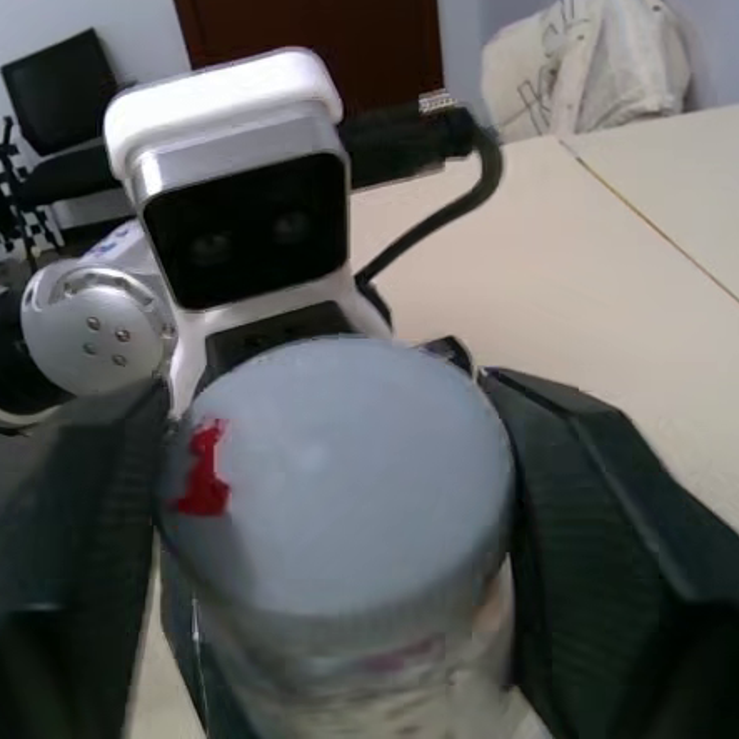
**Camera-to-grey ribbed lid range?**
8.1 cm

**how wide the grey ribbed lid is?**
4.3 cm

